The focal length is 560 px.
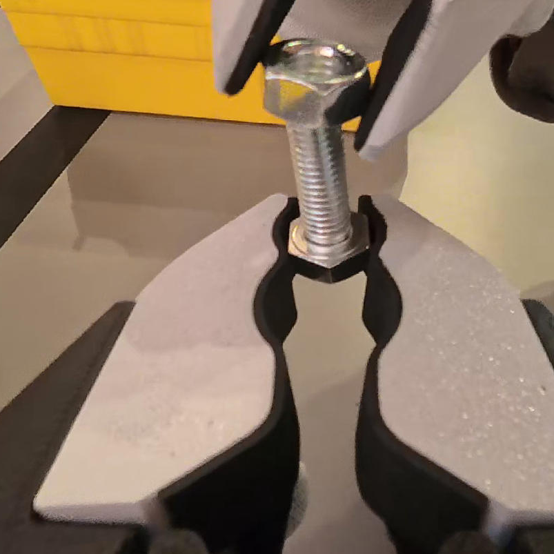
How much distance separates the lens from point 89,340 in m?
0.089

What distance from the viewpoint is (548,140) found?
39.7 cm

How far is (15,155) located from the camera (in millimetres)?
408

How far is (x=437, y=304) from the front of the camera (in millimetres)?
91

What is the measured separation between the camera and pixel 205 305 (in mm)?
94

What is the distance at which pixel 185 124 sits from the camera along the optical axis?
1.403 ft

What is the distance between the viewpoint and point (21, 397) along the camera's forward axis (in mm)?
81

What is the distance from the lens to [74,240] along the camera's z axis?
346 millimetres

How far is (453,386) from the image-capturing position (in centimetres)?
7.7
